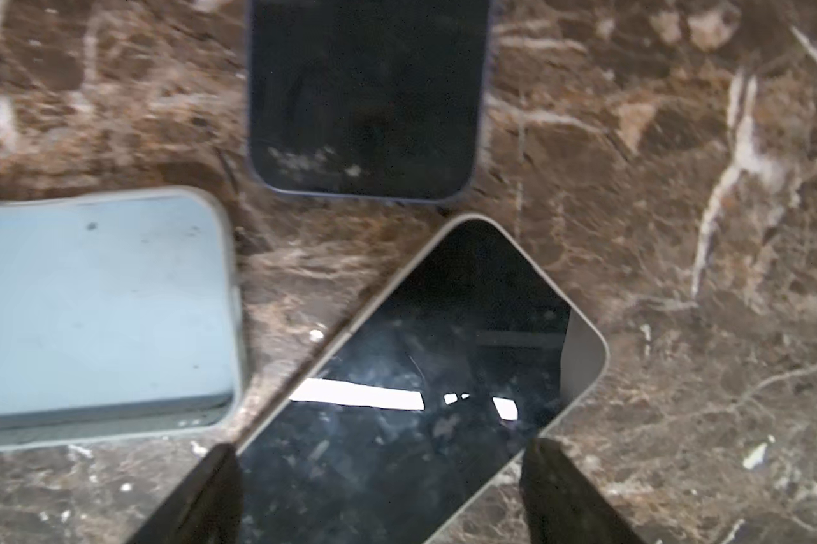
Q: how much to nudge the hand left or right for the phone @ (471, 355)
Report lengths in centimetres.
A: 3.0 centimetres to the right, roughly.
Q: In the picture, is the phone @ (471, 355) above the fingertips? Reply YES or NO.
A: YES.
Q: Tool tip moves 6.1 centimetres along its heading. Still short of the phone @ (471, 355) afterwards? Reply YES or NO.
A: NO.
